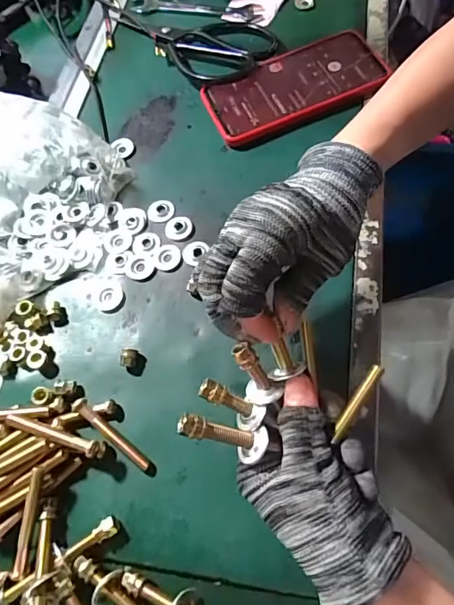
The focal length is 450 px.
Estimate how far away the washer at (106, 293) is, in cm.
34.9
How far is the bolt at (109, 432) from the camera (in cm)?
29.4
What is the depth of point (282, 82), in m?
0.41
